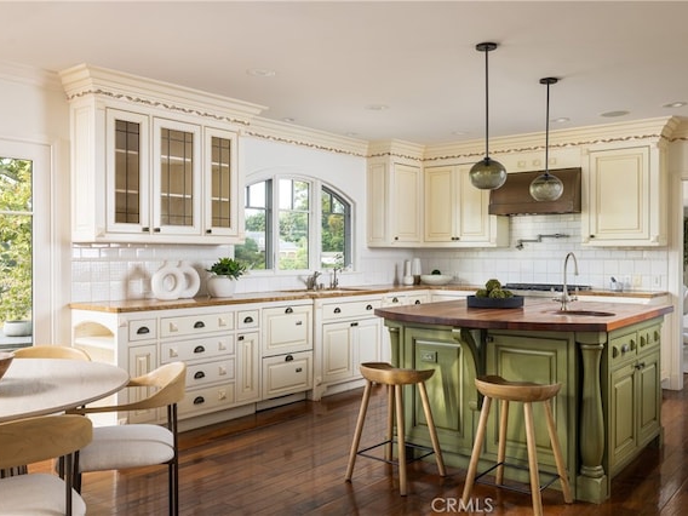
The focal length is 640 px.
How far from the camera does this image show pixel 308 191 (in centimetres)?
672

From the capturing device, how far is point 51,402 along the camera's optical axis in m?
2.22

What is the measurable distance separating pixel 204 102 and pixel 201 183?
0.64 meters

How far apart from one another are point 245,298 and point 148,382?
2029 mm

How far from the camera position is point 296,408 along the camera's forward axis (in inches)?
213

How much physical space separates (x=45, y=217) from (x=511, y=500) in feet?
11.8

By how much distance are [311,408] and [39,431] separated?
3533mm

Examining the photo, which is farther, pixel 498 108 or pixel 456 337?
pixel 498 108

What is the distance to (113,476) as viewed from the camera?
373cm

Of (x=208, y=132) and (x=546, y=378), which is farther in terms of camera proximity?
(x=208, y=132)

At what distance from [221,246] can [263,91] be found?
1.49 m

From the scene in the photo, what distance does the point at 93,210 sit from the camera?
443cm

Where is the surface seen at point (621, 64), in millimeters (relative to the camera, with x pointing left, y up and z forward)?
(-1871, 1300, 4257)

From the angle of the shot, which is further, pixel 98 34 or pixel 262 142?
pixel 262 142

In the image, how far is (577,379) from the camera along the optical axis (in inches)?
134

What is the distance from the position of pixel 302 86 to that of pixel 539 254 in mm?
3573

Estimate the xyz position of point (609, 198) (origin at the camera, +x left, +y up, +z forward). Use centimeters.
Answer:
(-261, 59, 621)

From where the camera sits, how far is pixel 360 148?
715 centimetres

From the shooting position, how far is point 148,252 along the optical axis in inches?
203

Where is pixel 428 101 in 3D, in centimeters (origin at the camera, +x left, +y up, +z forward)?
(-70, 131, 529)

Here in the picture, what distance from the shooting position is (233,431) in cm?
469

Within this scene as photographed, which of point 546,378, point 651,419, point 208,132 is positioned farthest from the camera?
point 208,132

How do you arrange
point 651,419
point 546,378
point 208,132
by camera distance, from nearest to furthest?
point 546,378 → point 651,419 → point 208,132
